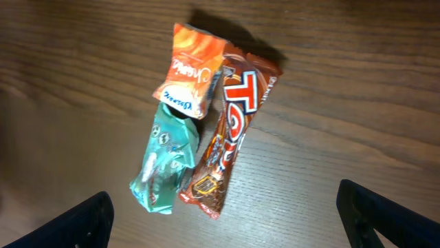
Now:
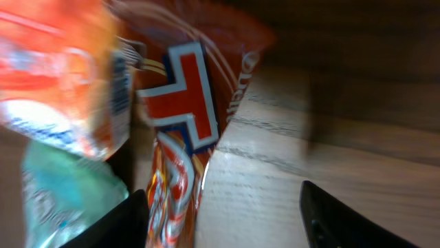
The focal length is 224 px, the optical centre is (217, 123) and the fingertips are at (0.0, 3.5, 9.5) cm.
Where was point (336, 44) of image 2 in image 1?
[311, 79]
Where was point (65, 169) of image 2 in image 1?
[178, 123]
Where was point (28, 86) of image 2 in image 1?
[183, 80]
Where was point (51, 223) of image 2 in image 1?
[167, 147]
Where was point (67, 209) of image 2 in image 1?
[175, 142]
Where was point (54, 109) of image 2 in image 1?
[189, 91]
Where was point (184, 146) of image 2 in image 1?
[242, 110]
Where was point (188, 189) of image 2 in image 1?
[240, 131]
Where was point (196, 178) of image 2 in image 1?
[245, 127]
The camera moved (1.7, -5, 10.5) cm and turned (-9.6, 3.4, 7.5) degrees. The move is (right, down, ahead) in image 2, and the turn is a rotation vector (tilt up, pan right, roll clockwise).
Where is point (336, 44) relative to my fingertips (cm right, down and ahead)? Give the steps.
Same point in image 1: (311, 79)
Lens distortion: small
Without the rotation = (311, 79) rotated by (9.6, -3.4, -7.5) degrees = (291, 28)
Disparity in x = 291 - 336 = -45 px
Pixels from centre = 291 - 217 = 74 px
Depth = (focal length · move right - pixels from centre · move ahead) / disparity = (224 · 1.7 - 74 · 10.5) / (-45) = (380.8 - 777) / (-45) = -396.2 / (-45) = 8.8 cm
Right of the camera = (x - centre x) · depth / focal length = (336 - 217) · 8.8 / 224 = 4.7 cm
Down from the camera = (y - centre y) · depth / focal length = (44 - 123) · 8.8 / 224 = -3.1 cm
From the fingertips = (right, down, depth) - fingertips = (4.7, -3.1, 8.8) - (0.0, 3.5, 9.5) = (4.7, -6.6, -0.7) cm
Is that point where the fingertips would close? no
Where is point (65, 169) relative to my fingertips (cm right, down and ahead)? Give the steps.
Same point in image 1: (178, 123)
Lens distortion: small
Without the rotation = (178, 123) rotated by (9.6, -3.4, -7.5) degrees = (161, 91)
Disparity in x = 161 - 65 = 96 px
Pixels from centre = 161 - 217 = -56 px
Depth = (focal length · move right - pixels from centre · move ahead) / disparity = (224 · 1.7 - (-56) · 10.5) / 96 = (380.8 - (-588)) / 96 = 968.8 / 96 = 10.1 cm
Right of the camera = (x - centre x) · depth / focal length = (65 - 217) · 10.1 / 224 = -6.9 cm
Down from the camera = (y - centre y) · depth / focal length = (169 - 123) · 10.1 / 224 = 2.1 cm
From the fingertips = (right, down, depth) - fingertips = (-6.9, 2.1, 10.1) - (0.0, 3.5, 9.5) = (-6.9, -1.4, 0.6) cm
Is that point where the fingertips would close? no
